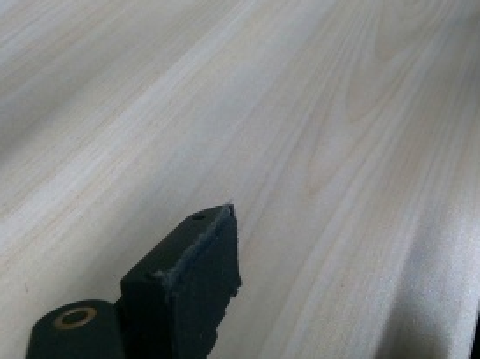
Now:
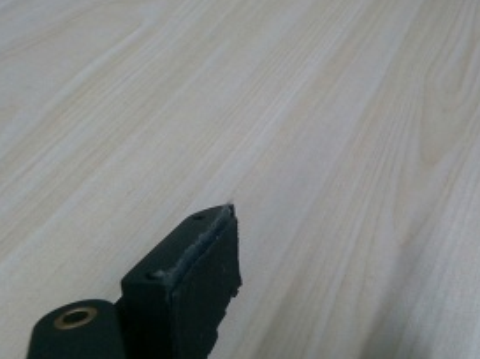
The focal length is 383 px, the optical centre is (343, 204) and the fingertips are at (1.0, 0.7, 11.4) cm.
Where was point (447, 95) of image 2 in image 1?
[405, 6]
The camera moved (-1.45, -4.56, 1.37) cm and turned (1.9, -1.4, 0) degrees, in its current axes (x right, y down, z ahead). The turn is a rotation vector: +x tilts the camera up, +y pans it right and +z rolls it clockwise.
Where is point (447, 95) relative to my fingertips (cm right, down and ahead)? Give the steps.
In image 1: (405, 6)
Lens distortion: small
Without the rotation = (405, 6) rotated by (-1.9, 1.4, 0) degrees = (414, 21)
Disparity in y = 21 - 95 = -74 px
Pixels from centre = 21 - 204 = -183 px
Depth = (focal length · move down - pixels from centre · move ahead) / disparity = (383 · (-4.56) - (-183) · 1.37) / (-74) = (-1746.48 - (-250.71)) / (-74) = -1495.77 / (-74) = 20.2 cm
Right of the camera = (x - centre x) · depth / focal length = (447 - 343) · 20.2 / 383 = 5.5 cm
Down from the camera = (y - centre y) · depth / focal length = (95 - 204) · 20.2 / 383 = -5.7 cm
Offset = (right, down, depth) - fingertips = (5.5, -5.7, 20.2) - (1.0, 0.7, 11.4) = (4.5, -6.4, 8.8) cm
If I closed now, would that point be between the fingertips? no
